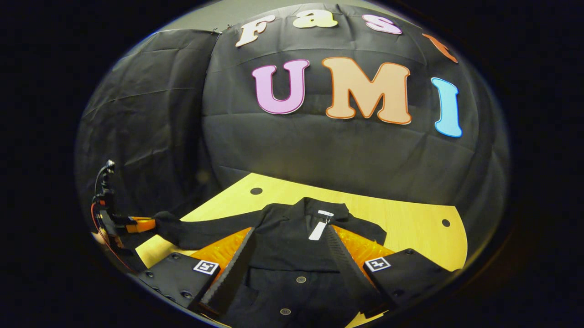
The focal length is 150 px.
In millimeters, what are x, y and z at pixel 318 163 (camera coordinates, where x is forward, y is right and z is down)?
(660, 136, -77)

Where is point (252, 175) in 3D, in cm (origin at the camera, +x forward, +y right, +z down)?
(81.8, -20.1, -2.1)

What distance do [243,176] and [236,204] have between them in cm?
41.5

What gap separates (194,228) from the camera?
15.78 inches

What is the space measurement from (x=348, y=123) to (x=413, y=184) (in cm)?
40.4

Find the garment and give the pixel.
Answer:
(292, 255)

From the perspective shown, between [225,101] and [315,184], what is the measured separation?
736 millimetres

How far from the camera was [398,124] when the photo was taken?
1.366 ft

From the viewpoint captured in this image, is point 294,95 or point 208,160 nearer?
point 294,95

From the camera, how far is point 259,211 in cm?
49.5

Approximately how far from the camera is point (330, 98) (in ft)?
1.613

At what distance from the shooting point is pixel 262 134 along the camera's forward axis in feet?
2.374

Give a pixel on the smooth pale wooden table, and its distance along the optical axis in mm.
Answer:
(410, 218), 396 mm

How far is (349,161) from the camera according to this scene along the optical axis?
587 millimetres

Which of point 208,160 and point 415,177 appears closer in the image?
point 415,177

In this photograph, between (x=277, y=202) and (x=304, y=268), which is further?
(x=277, y=202)

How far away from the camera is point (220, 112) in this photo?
772 mm

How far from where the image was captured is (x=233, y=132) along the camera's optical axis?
803mm

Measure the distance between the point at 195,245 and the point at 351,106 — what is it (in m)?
0.748
